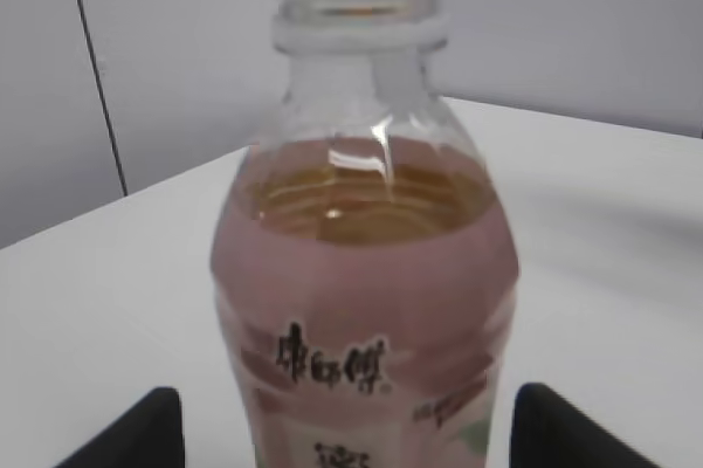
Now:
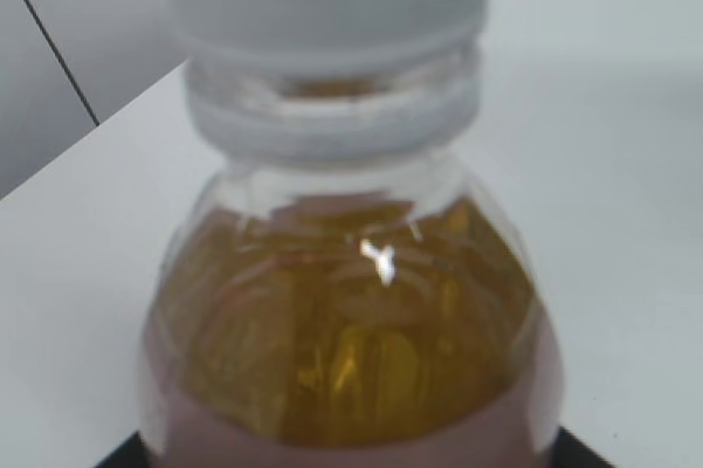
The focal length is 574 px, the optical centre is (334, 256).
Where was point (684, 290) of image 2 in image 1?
[656, 419]
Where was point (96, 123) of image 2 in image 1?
[125, 196]
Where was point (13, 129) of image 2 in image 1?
[49, 183]
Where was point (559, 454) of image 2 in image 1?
on the gripper
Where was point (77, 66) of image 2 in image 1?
[123, 143]
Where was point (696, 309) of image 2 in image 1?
[666, 438]
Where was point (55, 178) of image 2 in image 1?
[77, 229]
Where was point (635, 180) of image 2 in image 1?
[617, 318]
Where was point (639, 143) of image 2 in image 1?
[622, 289]
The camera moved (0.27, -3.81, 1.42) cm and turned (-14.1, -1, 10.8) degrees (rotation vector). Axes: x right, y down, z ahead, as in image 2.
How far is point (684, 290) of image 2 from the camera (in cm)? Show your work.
In image 1: (656, 419)
Lens distortion: small
Without the rotation = (656, 419) rotated by (14.1, 1, -10.8) degrees = (672, 213)
Parallax in y = 213 - 290 = -77 px
Pixels from centre = 213 - 256 = -43 px
Depth = (focal length * move down - pixels from centre * move ahead) / parallax = (574 * (-3.81) - (-43) * 1.42) / (-77) = (-2186.94 - (-61.06)) / (-77) = -2125.88 / (-77) = 27.6 cm
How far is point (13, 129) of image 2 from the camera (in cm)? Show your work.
In image 1: (49, 183)
Lens distortion: small
Without the rotation = (49, 183) rotated by (14.1, 1, -10.8) degrees = (24, 92)
Parallax in y = 92 - 129 = -37 px
Pixels from centre = 92 - 256 = -164 px
Depth = (focal length * move down - pixels from centre * move ahead) / parallax = (574 * (-3.81) - (-164) * 1.42) / (-37) = (-2186.94 - (-232.88)) / (-37) = -1954.06 / (-37) = 52.8 cm
